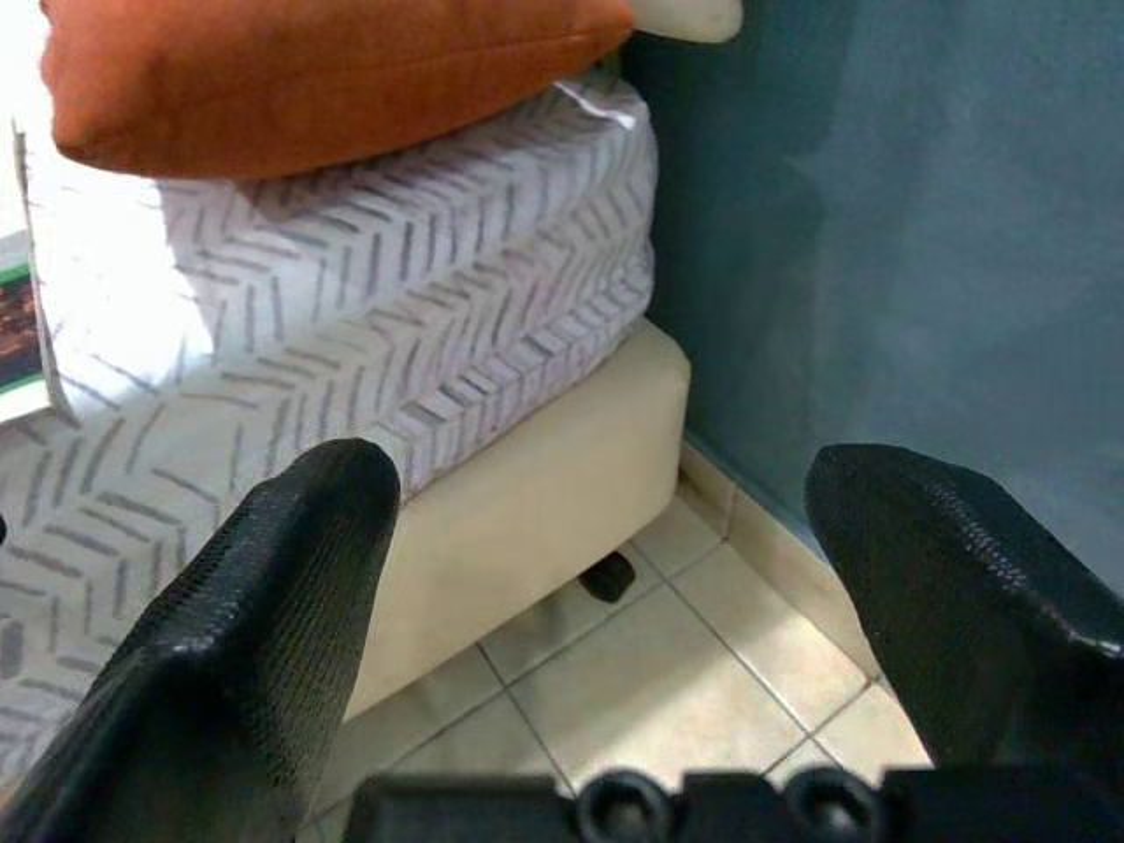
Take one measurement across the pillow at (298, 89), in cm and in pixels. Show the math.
Actual span: about 19.0 cm
Endpoints: (50, 89), (541, 89)
Span in the image = 541 - 50 = 491 px
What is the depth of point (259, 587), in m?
0.063
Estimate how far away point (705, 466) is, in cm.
72.8
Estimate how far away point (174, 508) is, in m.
0.337
